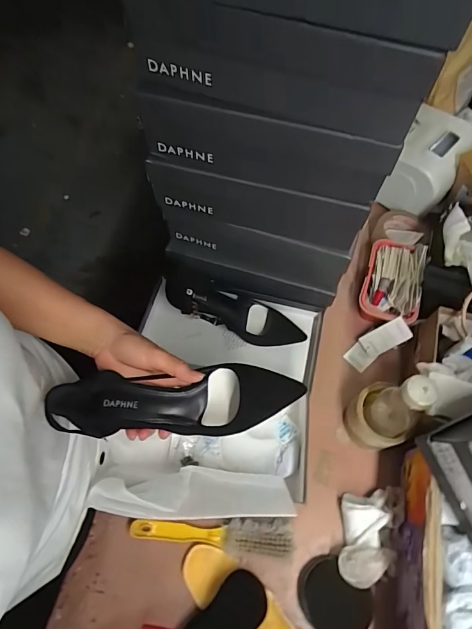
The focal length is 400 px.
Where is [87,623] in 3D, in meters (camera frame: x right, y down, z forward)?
(-0.197, 0.412, 0.534)

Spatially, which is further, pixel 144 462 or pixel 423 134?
pixel 423 134

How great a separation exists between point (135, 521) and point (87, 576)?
92 mm

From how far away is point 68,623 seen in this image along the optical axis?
0.532 m

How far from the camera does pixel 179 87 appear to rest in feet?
1.448

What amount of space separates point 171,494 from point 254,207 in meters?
0.387

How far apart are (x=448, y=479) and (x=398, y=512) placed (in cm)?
14.6

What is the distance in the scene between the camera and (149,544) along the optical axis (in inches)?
22.42

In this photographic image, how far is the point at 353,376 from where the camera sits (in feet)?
2.280

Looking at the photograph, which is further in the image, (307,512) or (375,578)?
(307,512)

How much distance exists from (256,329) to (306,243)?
0.175m

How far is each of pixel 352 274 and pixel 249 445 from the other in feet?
1.220

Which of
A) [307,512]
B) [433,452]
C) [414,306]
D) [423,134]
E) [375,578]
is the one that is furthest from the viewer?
[423,134]

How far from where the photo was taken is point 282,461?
59.9 cm

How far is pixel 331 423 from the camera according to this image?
25.96 inches

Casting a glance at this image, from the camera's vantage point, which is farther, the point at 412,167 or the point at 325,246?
the point at 412,167

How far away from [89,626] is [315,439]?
0.405 meters

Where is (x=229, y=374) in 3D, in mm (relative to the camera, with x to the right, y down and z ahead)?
(-8, 71, 472)

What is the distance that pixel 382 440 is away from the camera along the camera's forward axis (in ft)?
1.883

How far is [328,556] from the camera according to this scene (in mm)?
566

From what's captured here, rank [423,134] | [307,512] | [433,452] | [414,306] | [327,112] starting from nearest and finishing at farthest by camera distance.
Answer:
[327,112] → [433,452] → [307,512] → [414,306] → [423,134]

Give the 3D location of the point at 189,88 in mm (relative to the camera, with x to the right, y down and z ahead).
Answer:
(-51, -246, 437)

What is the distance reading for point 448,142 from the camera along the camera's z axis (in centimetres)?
76.5
